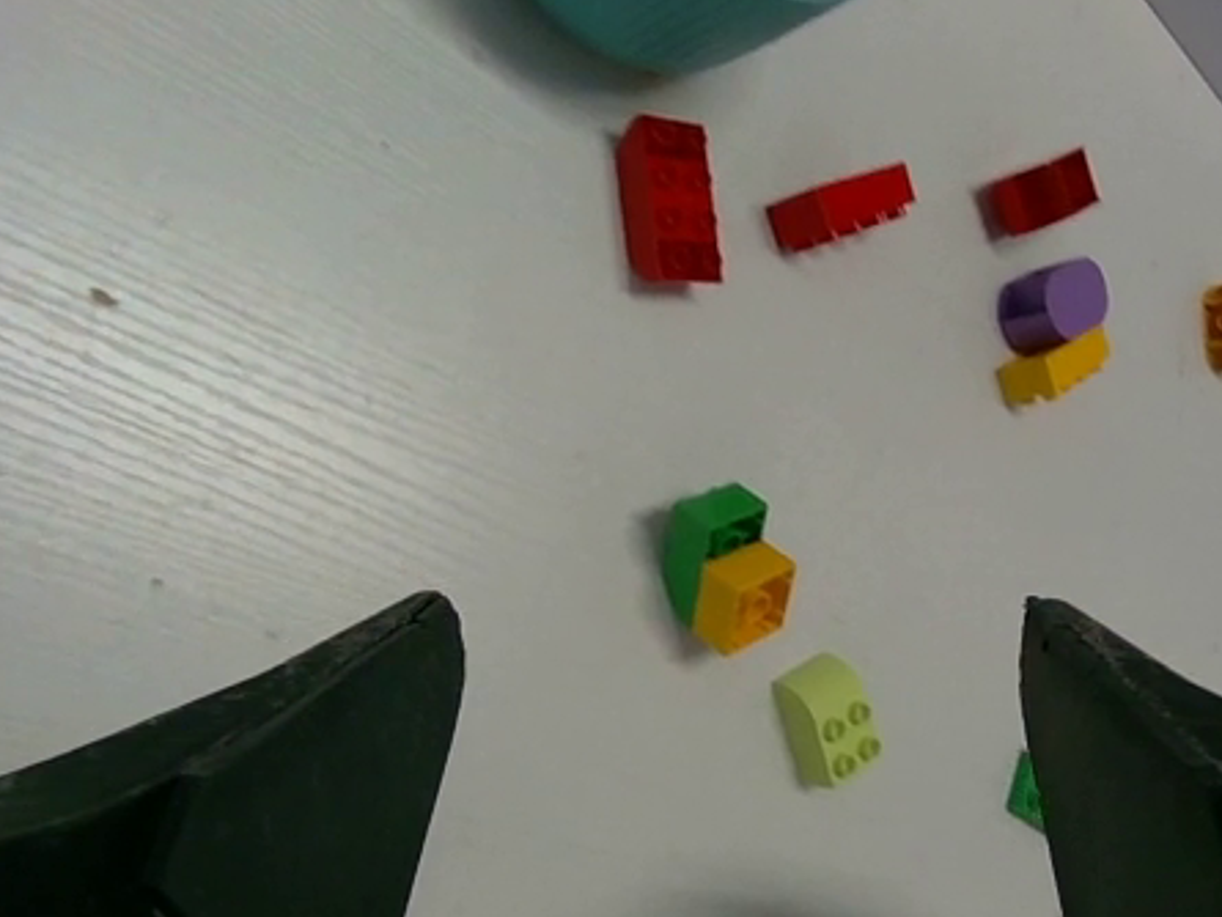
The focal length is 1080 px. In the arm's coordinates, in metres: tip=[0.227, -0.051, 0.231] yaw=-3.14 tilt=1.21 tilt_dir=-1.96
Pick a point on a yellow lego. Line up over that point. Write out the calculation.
Yellow lego: pixel (825, 706)
Going straight down, the gripper lands at: (213, 644)
Error right in the image ~ 0.229 m
Error up in the image ~ -0.021 m
Image right, in the arm's axes = (cos(yaw), sin(yaw)) = (cos(-3.14), sin(-3.14)) = (-1.000, -0.002)
Image up, in the arm's axes = (-sin(yaw), cos(yaw)) = (0.002, -1.000)
Move = error right * image right + error up * image up = 0.229 * (-1.000, -0.002) + (-0.021) * (0.002, -1.000) = (-0.229, 0.021) m
Goal = tip + move = (0.227, -0.051) + (-0.229, 0.021) = (-0.002, -0.030) m
Distance to move = sqrt((-0.229)**2 + 0.021**2) = 0.230 m
Lined up to begin with (within 0.02 m)? 0.230 >= 0.02, so no
